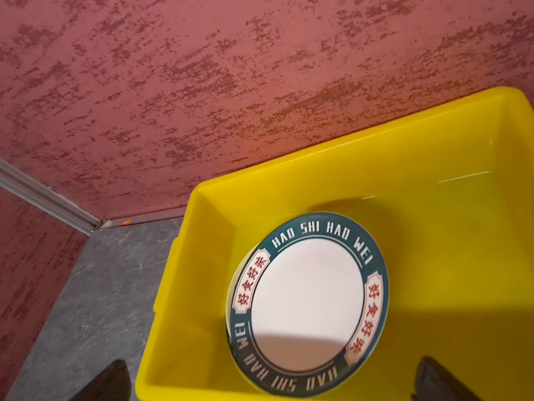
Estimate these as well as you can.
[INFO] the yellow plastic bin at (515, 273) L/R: right
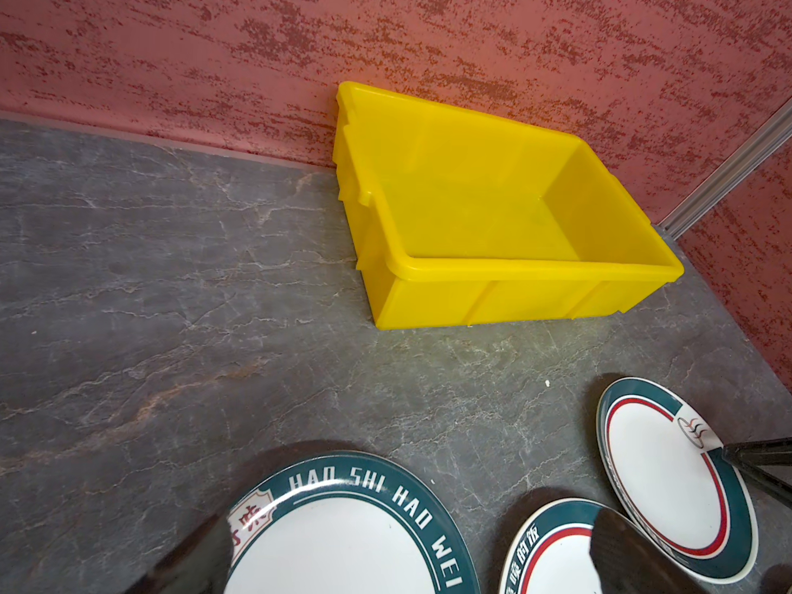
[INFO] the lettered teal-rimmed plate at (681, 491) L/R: right
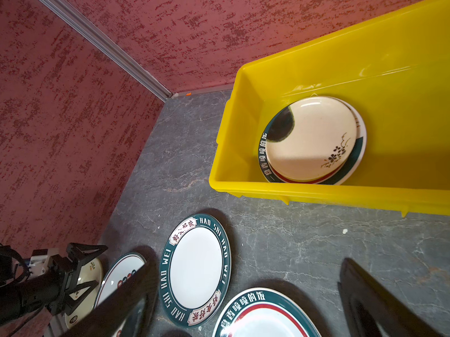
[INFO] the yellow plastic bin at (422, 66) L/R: right
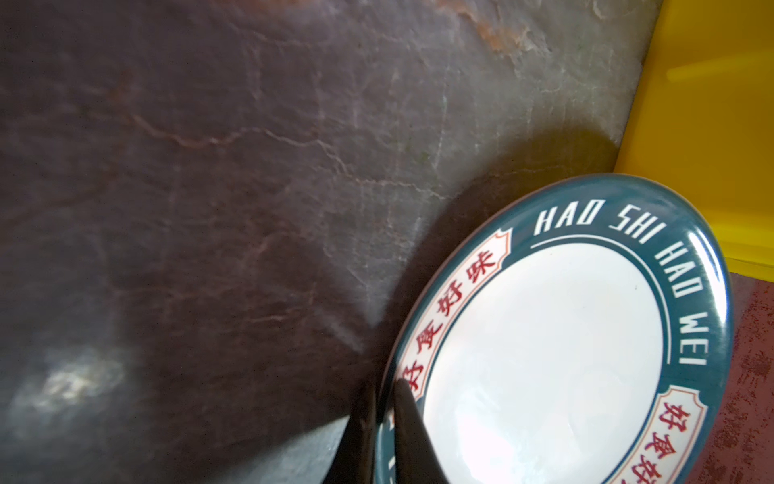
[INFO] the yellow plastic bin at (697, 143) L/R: right
